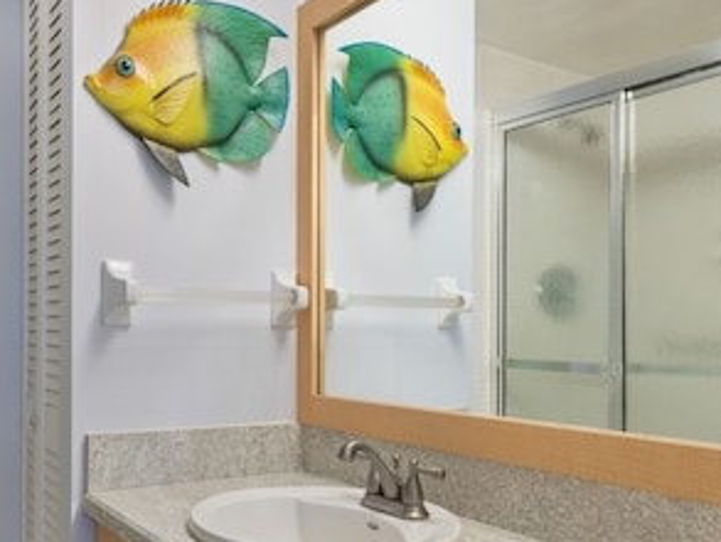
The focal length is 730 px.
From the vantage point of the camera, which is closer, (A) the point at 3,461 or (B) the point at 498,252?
(B) the point at 498,252

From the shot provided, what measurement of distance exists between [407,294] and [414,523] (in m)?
0.57

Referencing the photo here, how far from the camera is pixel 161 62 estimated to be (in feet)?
5.14

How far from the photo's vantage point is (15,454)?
1.77 m

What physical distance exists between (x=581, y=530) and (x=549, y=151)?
2.11 feet

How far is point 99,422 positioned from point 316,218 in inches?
27.0

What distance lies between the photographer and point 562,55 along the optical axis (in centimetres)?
135

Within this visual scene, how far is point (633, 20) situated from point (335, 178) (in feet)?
2.36

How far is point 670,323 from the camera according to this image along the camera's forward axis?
3.79 ft

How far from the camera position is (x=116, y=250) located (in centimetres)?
149

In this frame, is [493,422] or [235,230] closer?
[493,422]

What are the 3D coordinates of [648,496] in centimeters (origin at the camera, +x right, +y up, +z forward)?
(40, -32, 108)

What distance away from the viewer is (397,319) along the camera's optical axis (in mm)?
1655

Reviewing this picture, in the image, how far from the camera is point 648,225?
1.20 metres

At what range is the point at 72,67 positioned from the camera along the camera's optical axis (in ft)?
4.89

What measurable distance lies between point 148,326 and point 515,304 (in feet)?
2.42

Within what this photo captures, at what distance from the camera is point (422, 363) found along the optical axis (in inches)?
61.7

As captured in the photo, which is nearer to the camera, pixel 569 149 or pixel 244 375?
pixel 569 149

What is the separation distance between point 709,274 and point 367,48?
926mm

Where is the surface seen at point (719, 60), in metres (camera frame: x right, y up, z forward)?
(0.47, 0.28, 1.12)

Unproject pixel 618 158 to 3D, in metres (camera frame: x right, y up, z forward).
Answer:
(0.39, 0.17, 1.25)
